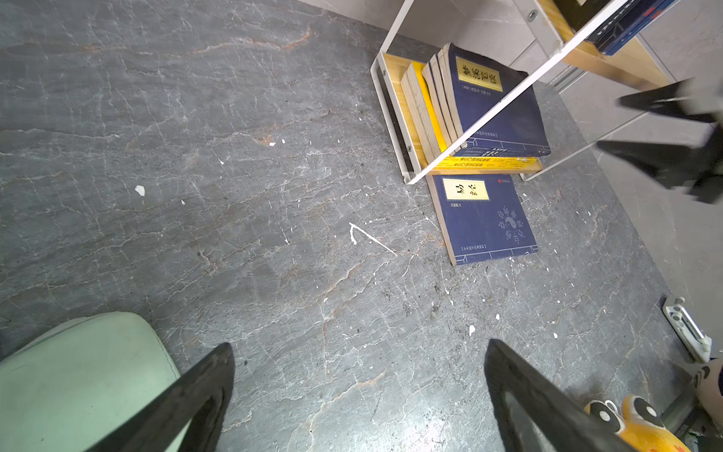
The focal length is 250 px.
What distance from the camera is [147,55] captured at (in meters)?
0.275

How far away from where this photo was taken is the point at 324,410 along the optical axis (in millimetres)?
221

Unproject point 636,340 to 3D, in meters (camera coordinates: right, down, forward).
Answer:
(0.487, 0.209, 0.448)

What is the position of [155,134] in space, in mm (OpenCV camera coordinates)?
(-203, -74, 249)

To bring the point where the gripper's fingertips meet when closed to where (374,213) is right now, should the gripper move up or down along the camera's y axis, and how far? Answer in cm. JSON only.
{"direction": "up", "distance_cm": 5.3}

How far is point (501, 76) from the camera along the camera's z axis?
14.75 inches

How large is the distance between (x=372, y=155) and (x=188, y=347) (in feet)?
0.921

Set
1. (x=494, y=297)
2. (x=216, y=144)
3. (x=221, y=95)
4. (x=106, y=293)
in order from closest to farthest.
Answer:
(x=106, y=293)
(x=216, y=144)
(x=221, y=95)
(x=494, y=297)

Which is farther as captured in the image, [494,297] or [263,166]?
[494,297]

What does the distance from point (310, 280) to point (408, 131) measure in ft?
0.742

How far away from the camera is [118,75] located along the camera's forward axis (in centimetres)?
25.5

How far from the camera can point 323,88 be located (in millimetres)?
365

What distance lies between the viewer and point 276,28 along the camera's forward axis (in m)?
0.370

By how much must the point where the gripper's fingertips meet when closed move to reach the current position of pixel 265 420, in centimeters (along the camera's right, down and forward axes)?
(-7.6, 10.3, 10.8)

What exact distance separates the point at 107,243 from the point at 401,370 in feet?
0.927

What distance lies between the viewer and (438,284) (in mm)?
319

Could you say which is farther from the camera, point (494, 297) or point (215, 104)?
point (494, 297)

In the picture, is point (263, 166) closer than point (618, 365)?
Yes

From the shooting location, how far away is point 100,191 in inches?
8.44

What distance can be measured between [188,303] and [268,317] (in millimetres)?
65

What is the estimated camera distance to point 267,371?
8.44 inches

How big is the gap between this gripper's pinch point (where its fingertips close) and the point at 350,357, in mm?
170

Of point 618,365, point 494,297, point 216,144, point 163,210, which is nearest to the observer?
point 163,210

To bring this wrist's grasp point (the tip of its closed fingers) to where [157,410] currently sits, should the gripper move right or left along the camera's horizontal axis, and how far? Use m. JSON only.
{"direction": "left", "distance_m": 0.050}

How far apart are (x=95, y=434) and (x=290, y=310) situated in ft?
0.429

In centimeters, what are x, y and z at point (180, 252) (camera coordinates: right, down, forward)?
(-15.8, 3.1, 22.1)

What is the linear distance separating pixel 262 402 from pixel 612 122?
0.985 meters
